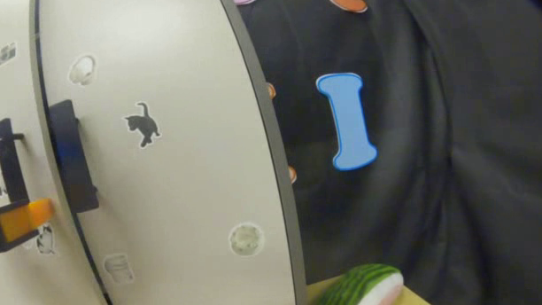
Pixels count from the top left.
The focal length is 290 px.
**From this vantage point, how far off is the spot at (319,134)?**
30.4 in, roughly.

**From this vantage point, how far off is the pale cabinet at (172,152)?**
11.7 in, roughly.

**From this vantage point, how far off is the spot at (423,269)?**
32.5 in, roughly.

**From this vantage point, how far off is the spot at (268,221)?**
12.2 in, roughly.

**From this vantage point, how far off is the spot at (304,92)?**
30.3 in, roughly.

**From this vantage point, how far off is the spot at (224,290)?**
11.7 in, roughly.

